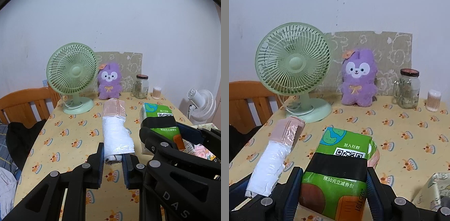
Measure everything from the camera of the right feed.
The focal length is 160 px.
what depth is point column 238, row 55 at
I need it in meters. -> 0.696 meters.
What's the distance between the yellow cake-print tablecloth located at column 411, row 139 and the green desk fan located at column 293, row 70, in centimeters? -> 37.0 centimeters.
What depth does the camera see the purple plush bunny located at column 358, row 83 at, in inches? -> 22.3 inches.
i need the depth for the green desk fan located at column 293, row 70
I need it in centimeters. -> 39.7 centimeters.
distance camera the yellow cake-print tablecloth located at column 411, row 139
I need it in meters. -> 0.404 meters.
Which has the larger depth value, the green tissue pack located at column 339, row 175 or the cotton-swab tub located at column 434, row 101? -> The cotton-swab tub.
